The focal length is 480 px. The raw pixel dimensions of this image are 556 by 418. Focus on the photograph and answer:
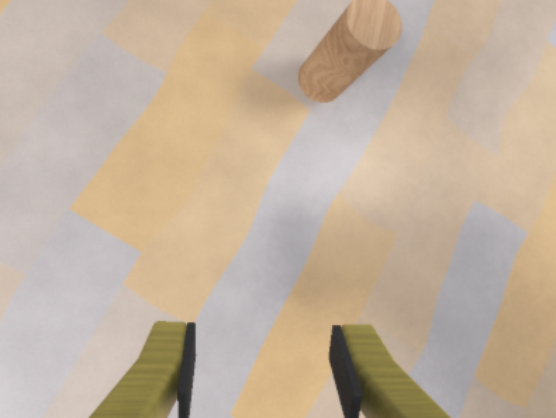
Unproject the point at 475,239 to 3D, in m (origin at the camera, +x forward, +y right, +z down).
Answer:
(0.371, 0.143, 0.023)

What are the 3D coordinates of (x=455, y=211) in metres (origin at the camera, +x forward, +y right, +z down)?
(0.370, 0.129, 0.003)

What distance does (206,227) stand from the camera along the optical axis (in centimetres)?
30.9

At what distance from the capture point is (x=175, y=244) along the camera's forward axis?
30.1 cm

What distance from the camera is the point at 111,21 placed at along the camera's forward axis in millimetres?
314

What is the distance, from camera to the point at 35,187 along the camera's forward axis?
280 millimetres

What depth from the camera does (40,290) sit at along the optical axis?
27.1cm

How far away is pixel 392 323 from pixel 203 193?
15.6 cm

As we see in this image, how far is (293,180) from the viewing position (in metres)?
0.334

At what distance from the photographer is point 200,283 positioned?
0.301 metres

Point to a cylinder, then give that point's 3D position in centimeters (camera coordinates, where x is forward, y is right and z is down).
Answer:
[349,47], at (28.6, 4.0, -9.2)

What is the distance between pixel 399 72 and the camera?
377 mm
